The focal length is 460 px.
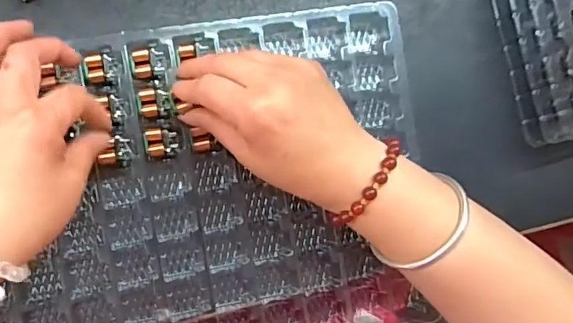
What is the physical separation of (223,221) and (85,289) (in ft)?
0.361

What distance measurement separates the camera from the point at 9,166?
0.694 ft

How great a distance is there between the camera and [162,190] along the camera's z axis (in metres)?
0.319

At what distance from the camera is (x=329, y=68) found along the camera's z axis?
0.363 metres

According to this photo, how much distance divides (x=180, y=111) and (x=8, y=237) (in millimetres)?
134

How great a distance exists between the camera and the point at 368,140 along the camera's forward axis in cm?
28.7

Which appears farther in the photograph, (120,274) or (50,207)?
(120,274)

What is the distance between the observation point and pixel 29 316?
11.20 inches

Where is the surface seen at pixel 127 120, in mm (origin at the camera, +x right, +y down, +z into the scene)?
(-110, -28, 302)

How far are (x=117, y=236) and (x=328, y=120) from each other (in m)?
0.166

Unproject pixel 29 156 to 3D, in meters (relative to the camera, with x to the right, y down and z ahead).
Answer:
(-0.132, -0.003, 0.217)

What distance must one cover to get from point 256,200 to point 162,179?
70 millimetres

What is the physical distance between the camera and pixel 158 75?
314 millimetres

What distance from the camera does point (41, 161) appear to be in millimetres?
222

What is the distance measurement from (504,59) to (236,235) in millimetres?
257

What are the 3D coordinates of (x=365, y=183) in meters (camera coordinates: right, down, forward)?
(0.043, 0.014, 0.273)

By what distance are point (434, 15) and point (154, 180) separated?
253 millimetres

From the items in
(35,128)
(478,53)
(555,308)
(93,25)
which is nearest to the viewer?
(35,128)

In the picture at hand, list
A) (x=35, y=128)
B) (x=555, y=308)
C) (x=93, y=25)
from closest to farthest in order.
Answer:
(x=35, y=128), (x=555, y=308), (x=93, y=25)

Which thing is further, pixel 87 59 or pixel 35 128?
pixel 87 59

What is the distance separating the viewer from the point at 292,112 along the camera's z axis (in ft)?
0.816

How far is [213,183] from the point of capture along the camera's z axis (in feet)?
1.080
